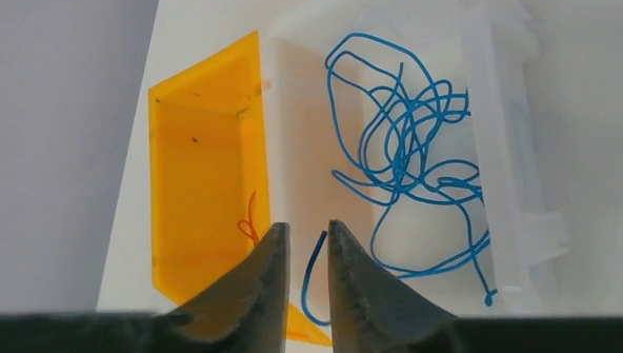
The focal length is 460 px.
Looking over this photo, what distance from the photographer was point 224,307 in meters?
0.079

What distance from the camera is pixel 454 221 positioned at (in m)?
0.246

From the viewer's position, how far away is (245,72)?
0.282m

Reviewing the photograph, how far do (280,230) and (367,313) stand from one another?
0.201 ft

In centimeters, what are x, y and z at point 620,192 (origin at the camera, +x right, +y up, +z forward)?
(13.6, -0.7, 19.9)

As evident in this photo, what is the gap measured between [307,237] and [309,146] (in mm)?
49

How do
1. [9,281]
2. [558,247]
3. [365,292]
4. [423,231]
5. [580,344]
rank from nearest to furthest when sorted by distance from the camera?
[580,344] → [365,292] → [558,247] → [423,231] → [9,281]

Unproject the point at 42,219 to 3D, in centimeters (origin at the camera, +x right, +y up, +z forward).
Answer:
(-31.4, -5.0, 52.7)

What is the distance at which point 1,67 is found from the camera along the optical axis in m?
0.457

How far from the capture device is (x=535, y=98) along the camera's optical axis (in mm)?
225

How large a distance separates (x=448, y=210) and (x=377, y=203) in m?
0.039

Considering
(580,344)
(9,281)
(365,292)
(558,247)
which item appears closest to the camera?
(580,344)

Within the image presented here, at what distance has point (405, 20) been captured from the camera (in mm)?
228

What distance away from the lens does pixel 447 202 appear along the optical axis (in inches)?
9.76

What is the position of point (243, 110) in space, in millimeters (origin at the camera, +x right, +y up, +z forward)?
(-54, 53, 362)

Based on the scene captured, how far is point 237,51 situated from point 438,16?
0.369 ft

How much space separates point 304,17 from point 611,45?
0.472 feet

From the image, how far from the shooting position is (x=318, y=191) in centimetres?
24.9

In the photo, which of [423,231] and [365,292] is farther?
[423,231]

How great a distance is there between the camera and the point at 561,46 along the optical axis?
219mm

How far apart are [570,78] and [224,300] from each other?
205 millimetres

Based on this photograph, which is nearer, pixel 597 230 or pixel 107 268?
pixel 597 230

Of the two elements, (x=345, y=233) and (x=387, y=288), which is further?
(x=345, y=233)
